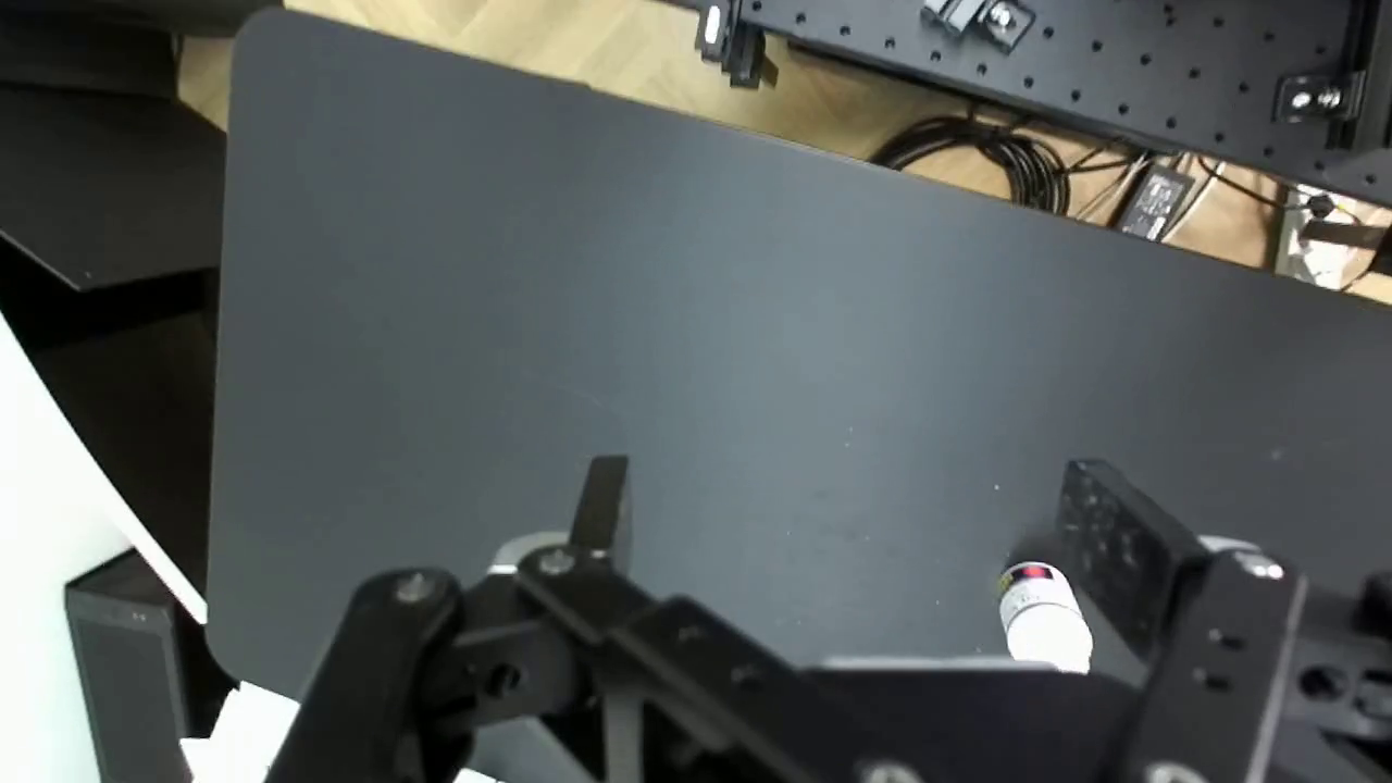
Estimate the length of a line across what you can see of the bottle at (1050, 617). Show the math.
True span ≈ 6.1 cm
Edge pixels: (1001, 621), (1081, 615)
Apparent span = √((1081 - 1001)² + (621 - 615)²) = 80 px
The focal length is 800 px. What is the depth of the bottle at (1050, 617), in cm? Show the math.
Distance from the camera = focal length · true span / apparent span = 800 · 6.1 / 80 = 61.0 cm
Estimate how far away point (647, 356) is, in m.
0.66
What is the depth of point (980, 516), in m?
0.64
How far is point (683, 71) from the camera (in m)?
1.37
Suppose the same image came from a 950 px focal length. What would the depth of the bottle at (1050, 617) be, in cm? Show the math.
Distance from the camera = focal length · true span / apparent span = 950 · 6.1 / 80 = 72.4 cm
